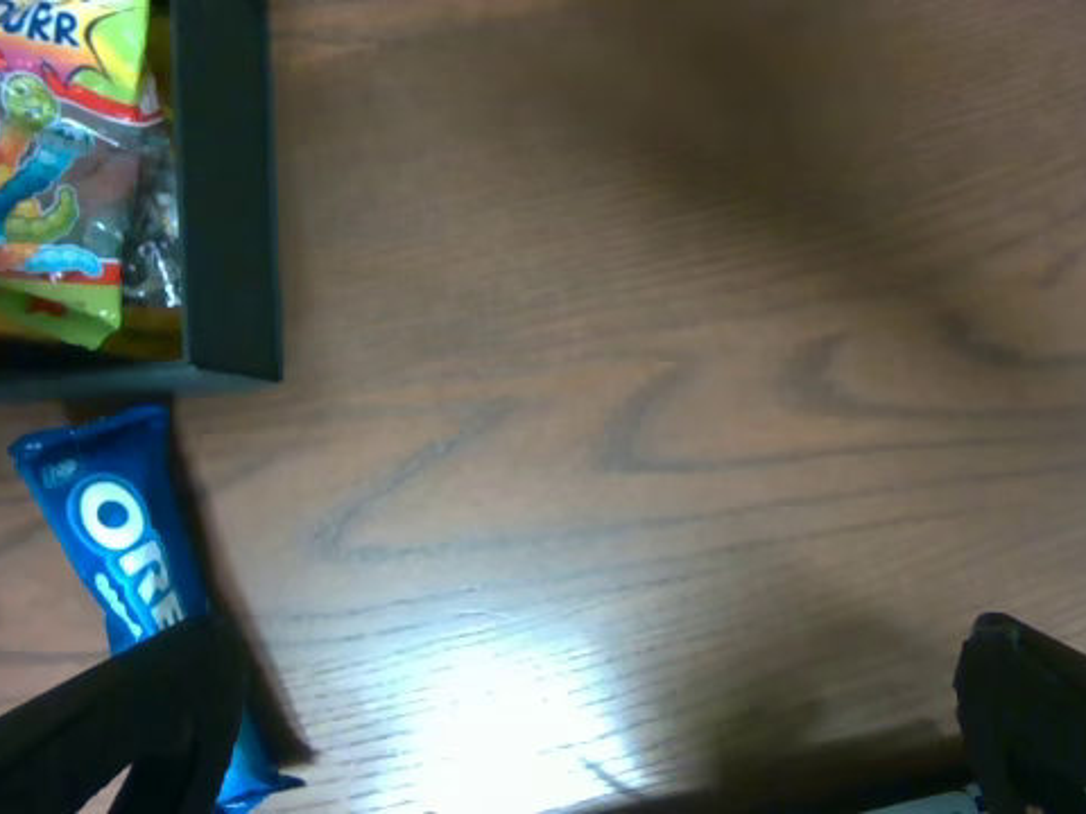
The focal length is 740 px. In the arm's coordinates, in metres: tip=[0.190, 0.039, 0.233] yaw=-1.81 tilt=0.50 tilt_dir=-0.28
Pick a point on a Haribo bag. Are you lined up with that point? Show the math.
Haribo bag: at (19, 98)
Where the gripper would land: (586, 519)
Error right in the image ≈ -0.202 m
Error up in the image ≈ 0.152 m
Image right, in the arm's axes = (cos(yaw), sin(yaw)) = (cos(-1.81), sin(-1.81)) = (-0.237, -0.972)
Image up, in the arm's axes = (-sin(yaw), cos(yaw)) = (0.972, -0.237)
Move = error right × image right + error up × image up = -0.202 × (-0.237, -0.972) + 0.152 × (0.972, -0.237) = (0.196, 0.160) m
Target = tip + move = (0.190, 0.039) + (0.196, 0.160) = (0.386, 0.199) m
Distance to move = √(0.196² + 0.160²) = 0.253 m
Lined up (within 0.02 m)? 0.253 ≥ 0.02, so no
